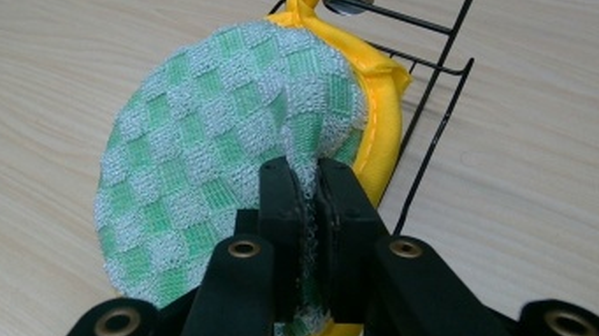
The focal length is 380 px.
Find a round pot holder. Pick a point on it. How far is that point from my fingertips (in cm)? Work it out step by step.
Where the fingertips would meet: pixel (298, 187), depth ≈ 11.2 cm
Round pot holder: pixel (283, 90), depth ≈ 11.6 cm
Ahead = object depth − fingertip depth = 11.6 − 11.2 = 0.4 cm
Right of the fingertips ≈ -0.4 cm
Down from the fingertips ≈ -2.9 cm
Distance = √(ahead² + right² + down²) = √(0.4² + (-0.4)² + (-2.9)²) = 3.0 cm
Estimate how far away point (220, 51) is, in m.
0.144
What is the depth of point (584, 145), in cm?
26.7
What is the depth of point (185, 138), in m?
0.138
